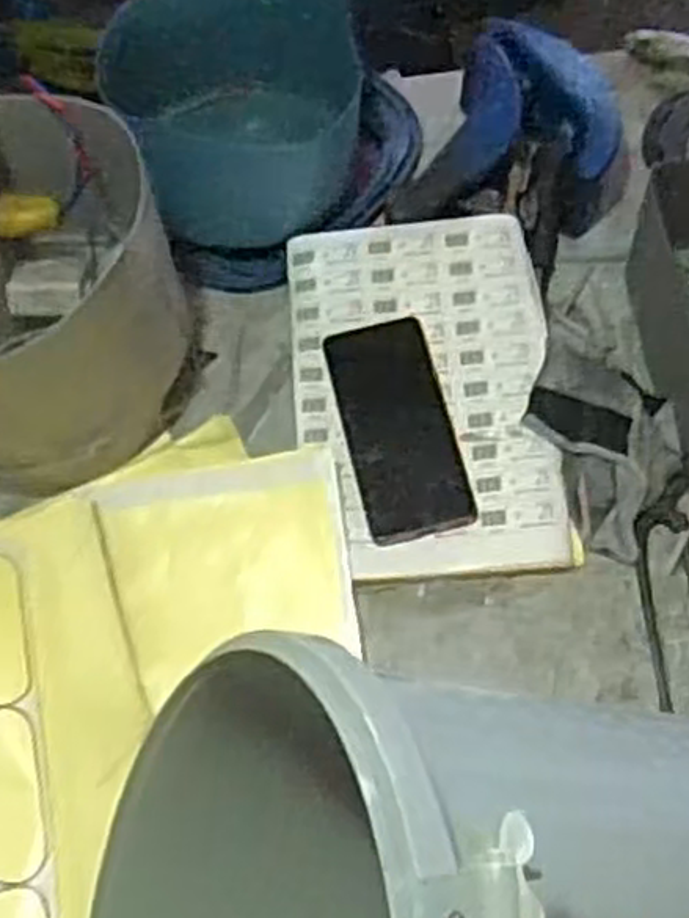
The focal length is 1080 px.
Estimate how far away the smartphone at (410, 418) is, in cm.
79.1
